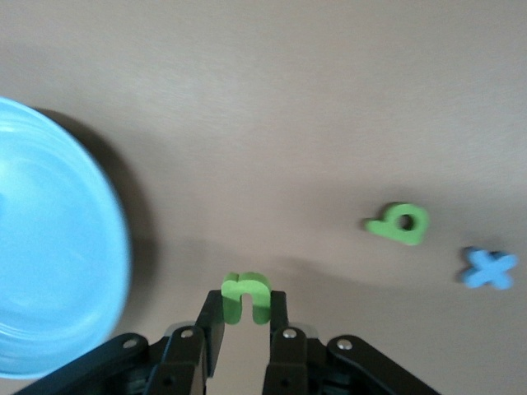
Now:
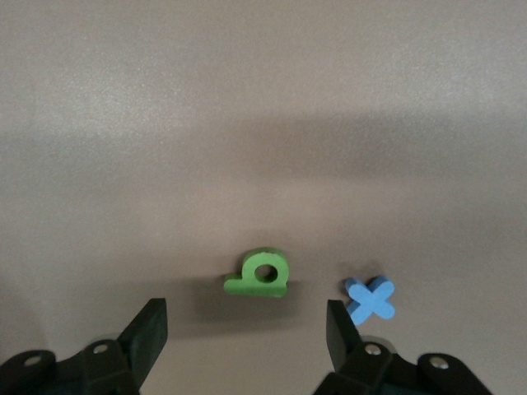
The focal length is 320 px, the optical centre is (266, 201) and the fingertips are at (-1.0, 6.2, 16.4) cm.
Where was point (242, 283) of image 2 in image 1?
[384, 226]
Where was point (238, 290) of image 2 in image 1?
[379, 231]
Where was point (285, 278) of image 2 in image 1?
[421, 231]
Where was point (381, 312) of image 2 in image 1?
[499, 281]
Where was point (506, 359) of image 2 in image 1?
out of view
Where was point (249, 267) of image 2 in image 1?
[392, 214]
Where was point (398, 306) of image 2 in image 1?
[518, 280]
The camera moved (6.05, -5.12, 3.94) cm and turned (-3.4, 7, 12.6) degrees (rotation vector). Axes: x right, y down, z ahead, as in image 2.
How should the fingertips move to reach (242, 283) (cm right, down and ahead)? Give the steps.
In image 1: (384, 226)
Lens distortion: small
Without the rotation = (384, 226) rotated by (3.4, -7, -12.6) degrees = (342, 185)
Parallax in x = 342 - 242 = 100 px
Pixels from centre = 342 - 266 = 76 px
Depth = (focal length · move right - pixels from centre · move ahead) / parallax = (320 · 6.05 - 76 · 3.94) / 100 = (1936 - 299.44) / 100 = 1636.56 / 100 = 16.4 cm
Right of the camera = (x - centre x) · depth / focal length = (242 - 266) · 16.4 / 320 = -1.2 cm
Down from the camera = (y - centre y) · depth / focal length = (283 - 201) · 16.4 / 320 = 4.2 cm
Offset = (right, down, depth) - fingertips = (-1.2, 4.2, 16.4) - (-1.0, 6.2, 16.4) = (-0.2, -2.0, 0.0) cm
Between the fingers? no
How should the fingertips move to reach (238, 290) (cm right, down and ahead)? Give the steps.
In image 1: (379, 231)
Lens distortion: small
Without the rotation = (379, 231) rotated by (3.4, -7, -12.6) degrees = (338, 191)
Parallax in x = 338 - 238 = 100 px
Pixels from centre = 338 - 266 = 72 px
Depth = (focal length · move right - pixels from centre · move ahead) / parallax = (320 · 6.05 - 72 · 3.94) / 100 = (1936 - 283.68) / 100 = 1652.32 / 100 = 16.5 cm
Right of the camera = (x - centre x) · depth / focal length = (238 - 266) · 16.5 / 320 = -1.4 cm
Down from the camera = (y - centre y) · depth / focal length = (290 - 201) · 16.5 / 320 = 4.6 cm
Offset = (right, down, depth) - fingertips = (-1.4, 4.6, 16.5) - (-1.0, 6.2, 16.4) = (-0.4, -1.6, 0.1) cm
Between the fingers? maybe
